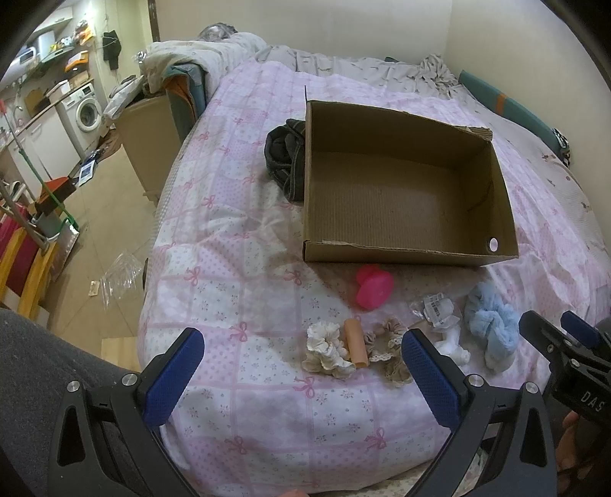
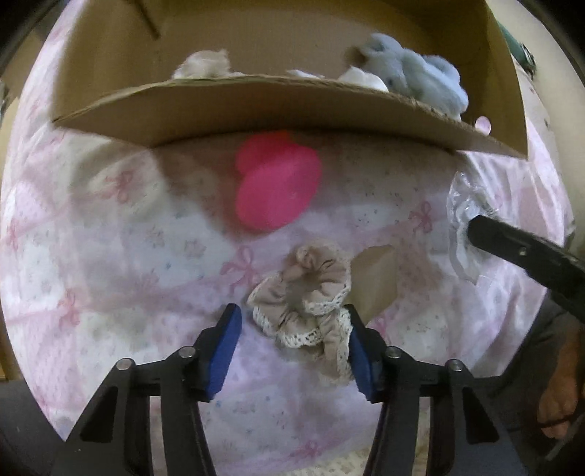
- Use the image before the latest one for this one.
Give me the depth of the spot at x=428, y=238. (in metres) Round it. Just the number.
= 0.30
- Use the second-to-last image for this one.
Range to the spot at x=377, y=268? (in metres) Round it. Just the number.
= 0.25
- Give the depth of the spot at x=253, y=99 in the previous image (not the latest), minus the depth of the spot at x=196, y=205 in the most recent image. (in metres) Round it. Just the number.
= 0.39
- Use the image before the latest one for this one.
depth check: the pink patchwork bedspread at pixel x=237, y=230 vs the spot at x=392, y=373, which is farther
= pink patchwork bedspread at pixel x=237, y=230
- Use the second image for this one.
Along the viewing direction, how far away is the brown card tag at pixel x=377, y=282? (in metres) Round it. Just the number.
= 0.11
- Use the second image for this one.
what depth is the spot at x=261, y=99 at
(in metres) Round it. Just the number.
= 0.06
